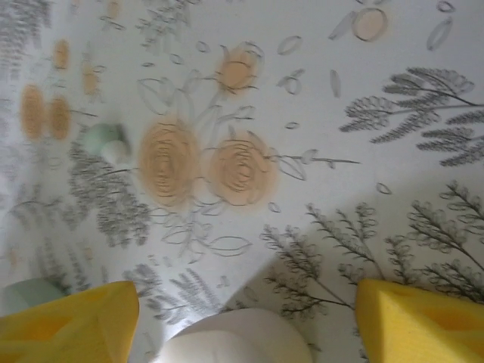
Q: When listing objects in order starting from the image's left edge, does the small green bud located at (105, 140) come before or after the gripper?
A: before
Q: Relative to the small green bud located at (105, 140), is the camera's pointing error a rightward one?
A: yes
